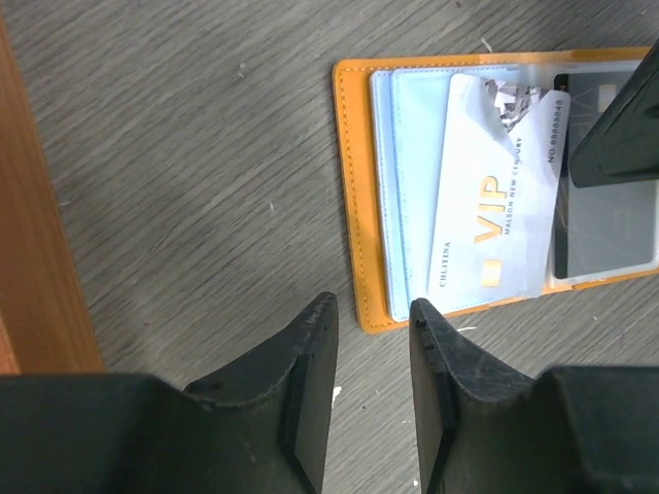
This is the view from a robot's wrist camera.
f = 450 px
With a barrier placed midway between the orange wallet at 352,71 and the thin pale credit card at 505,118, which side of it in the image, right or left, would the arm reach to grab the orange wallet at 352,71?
left
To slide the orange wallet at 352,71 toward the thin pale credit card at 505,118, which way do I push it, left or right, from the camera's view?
right
